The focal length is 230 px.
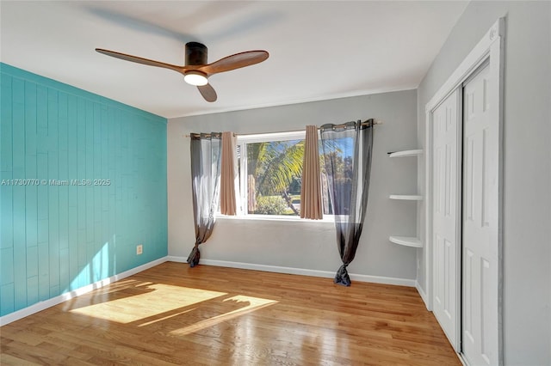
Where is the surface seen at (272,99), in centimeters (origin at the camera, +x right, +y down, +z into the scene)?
(-4, -115, 323)

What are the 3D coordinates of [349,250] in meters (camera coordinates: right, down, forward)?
(0.95, 0.86, 3.00)

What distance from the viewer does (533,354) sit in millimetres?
925

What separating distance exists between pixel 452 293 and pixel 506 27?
5.84ft

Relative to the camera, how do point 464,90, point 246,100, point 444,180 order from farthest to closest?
point 246,100, point 444,180, point 464,90

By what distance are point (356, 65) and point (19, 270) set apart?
384 centimetres

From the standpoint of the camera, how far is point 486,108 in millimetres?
1363

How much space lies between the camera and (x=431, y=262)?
2.32 m

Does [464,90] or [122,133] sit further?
[122,133]

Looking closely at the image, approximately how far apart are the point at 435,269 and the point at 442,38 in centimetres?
202

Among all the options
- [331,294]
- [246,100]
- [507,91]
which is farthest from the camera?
[246,100]

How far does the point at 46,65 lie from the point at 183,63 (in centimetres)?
130

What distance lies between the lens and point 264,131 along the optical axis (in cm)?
348

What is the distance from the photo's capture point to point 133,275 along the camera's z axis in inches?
134

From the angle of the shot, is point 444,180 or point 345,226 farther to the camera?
point 345,226

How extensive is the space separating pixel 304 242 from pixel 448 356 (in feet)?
6.10

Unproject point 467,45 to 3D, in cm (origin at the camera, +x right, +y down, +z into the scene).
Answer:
(125, -90, 153)

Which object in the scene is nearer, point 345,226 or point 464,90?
point 464,90

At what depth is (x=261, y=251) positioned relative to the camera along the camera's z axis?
3.53 meters

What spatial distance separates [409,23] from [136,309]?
3541mm

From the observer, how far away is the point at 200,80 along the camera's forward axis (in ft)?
6.19

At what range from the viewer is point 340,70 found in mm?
2422

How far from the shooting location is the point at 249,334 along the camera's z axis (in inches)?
79.1
